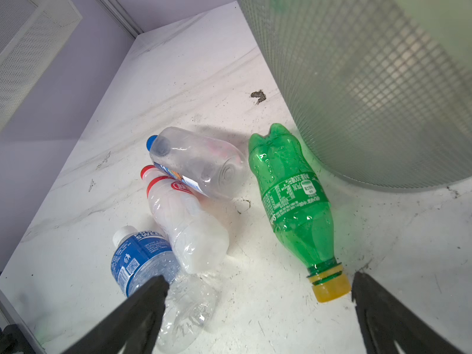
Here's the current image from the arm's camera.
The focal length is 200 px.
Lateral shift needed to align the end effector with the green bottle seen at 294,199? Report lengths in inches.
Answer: 1.2 inches right
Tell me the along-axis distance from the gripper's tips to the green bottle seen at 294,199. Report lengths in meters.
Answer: 0.081 meters
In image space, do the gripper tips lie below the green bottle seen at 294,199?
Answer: yes
